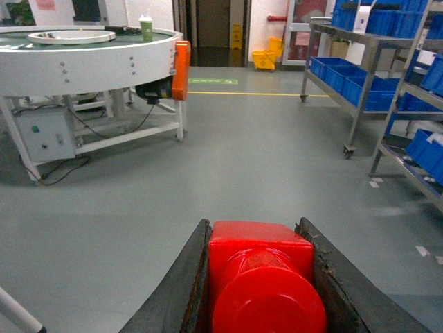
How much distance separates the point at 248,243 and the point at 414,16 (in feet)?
8.202

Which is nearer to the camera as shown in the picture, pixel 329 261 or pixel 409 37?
pixel 329 261

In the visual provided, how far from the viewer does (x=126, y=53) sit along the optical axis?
1686 mm

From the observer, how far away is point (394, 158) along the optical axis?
1.776 meters

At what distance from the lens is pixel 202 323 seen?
62mm

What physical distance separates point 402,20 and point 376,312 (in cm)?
261.6

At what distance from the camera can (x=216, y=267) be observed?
0.080 meters

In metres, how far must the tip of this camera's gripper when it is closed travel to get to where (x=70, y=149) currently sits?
2.023

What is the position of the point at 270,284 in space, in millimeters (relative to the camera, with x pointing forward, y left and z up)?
(64, -10, -26)

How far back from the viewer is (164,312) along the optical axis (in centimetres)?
6.2

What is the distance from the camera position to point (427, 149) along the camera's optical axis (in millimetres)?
1657

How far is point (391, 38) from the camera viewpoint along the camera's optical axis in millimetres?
1818

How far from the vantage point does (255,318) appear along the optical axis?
63 mm

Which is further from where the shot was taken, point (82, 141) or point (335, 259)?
point (82, 141)

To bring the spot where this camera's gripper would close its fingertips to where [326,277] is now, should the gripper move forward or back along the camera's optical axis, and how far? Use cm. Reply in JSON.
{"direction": "back", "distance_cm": 2.7}

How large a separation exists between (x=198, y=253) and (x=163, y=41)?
6.873ft

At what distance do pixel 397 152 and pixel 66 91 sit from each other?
2195 mm

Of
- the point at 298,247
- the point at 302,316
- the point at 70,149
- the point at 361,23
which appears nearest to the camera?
the point at 302,316

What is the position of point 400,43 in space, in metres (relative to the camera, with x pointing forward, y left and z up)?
(1.827, -1.159, 0.860)

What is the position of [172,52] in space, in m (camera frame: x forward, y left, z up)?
(2.020, 0.387, 0.881)

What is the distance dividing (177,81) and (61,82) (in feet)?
2.583

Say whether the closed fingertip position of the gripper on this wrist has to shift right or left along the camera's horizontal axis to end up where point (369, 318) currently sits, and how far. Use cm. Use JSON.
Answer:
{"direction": "right", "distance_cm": 2.4}

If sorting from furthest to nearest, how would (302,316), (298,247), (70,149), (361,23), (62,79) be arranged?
(361,23) > (70,149) > (62,79) > (298,247) > (302,316)

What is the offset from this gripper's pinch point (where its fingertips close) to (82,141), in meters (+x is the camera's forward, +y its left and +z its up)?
(2.233, 1.206, 0.287)

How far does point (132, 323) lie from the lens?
0.197 ft

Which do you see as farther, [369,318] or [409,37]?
[409,37]
